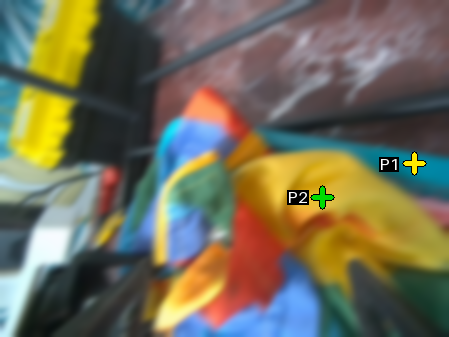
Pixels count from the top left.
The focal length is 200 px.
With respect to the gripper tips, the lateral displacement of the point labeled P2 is 4 cm to the right.
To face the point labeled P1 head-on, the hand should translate 10 cm to the right and 3 cm up.
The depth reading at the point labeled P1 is 11 cm.
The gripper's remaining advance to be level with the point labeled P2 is 3 cm.
